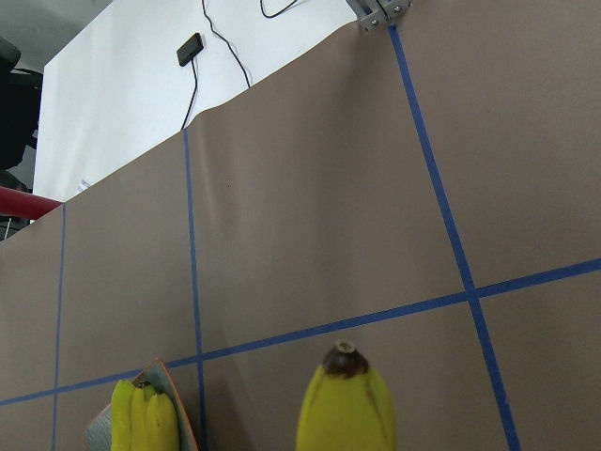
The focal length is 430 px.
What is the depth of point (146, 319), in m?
0.73
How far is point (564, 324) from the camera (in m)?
0.39
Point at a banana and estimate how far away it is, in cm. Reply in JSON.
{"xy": [347, 411], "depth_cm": 12.6}
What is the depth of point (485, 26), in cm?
49.8
